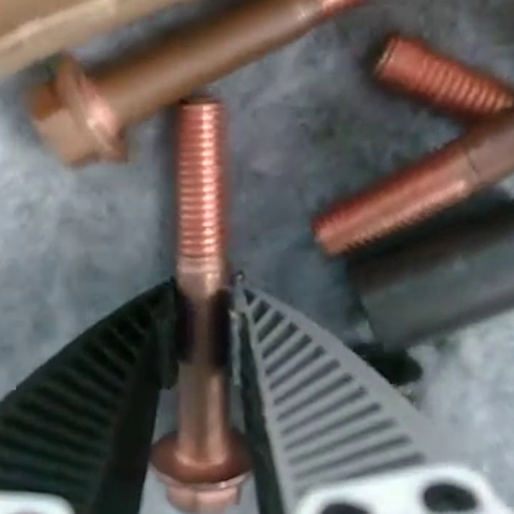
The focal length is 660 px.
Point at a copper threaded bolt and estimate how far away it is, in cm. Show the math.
Pixel: (202, 462)
Endpoints: (200, 100), (200, 513)
Size in the image = 513 − 100 = 413 px
True size ≈ 7.3 cm
Depth = focal length × true size ÷ size in the image = 660 × 7.3 ÷ 413 = 11.7 cm
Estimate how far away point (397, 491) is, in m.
0.07
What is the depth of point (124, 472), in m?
0.10
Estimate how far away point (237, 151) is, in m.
0.12
